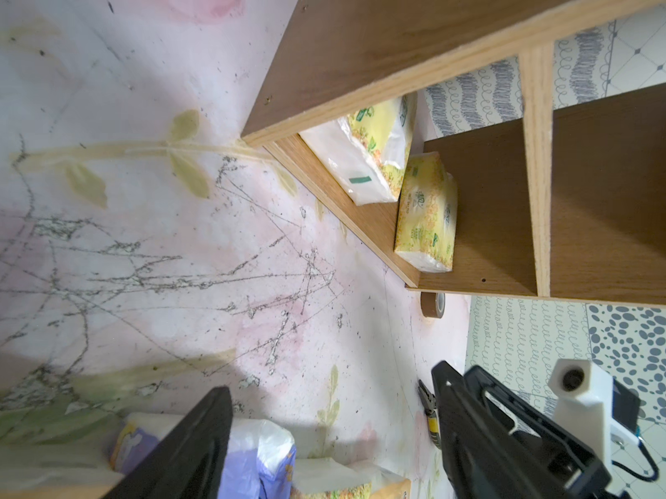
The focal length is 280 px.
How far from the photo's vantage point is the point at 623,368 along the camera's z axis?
0.63 meters

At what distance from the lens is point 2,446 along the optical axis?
0.11 metres

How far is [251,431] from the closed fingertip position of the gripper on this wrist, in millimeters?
87

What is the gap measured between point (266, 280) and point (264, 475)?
11.2 cm

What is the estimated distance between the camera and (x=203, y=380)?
0.566 ft

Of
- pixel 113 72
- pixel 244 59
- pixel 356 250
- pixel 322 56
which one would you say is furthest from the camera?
pixel 356 250

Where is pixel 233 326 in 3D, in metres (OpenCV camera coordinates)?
(-0.067, 0.048, 0.189)

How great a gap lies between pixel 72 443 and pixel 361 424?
0.858 feet

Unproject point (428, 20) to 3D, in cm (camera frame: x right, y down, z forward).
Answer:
(4.4, -9.8, 12.5)

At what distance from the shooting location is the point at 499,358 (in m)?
0.76

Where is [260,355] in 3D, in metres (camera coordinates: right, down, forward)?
(-0.053, 0.072, 0.207)

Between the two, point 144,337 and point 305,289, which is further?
point 305,289

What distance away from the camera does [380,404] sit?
0.35 metres

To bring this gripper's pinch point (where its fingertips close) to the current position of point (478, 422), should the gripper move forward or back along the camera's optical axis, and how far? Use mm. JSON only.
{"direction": "back", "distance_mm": 21}

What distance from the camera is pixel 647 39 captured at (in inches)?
15.34

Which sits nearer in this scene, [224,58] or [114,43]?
[114,43]

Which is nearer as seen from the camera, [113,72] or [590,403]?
[113,72]

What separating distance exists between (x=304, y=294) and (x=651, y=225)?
1.207ft

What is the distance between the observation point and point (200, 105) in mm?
173

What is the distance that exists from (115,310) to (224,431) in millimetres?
89

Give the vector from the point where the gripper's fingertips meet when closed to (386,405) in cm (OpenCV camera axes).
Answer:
(6.7, 13.9, 26.7)

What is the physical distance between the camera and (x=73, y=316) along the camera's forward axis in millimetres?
126

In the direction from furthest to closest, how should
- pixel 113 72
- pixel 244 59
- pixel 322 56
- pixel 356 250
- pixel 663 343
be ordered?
1. pixel 663 343
2. pixel 356 250
3. pixel 244 59
4. pixel 322 56
5. pixel 113 72

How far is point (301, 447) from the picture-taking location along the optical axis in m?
0.24

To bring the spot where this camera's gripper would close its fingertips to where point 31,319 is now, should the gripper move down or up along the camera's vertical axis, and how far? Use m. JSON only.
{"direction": "up", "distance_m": 0.022}

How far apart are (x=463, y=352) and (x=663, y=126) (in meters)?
0.54

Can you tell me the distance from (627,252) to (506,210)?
125 mm
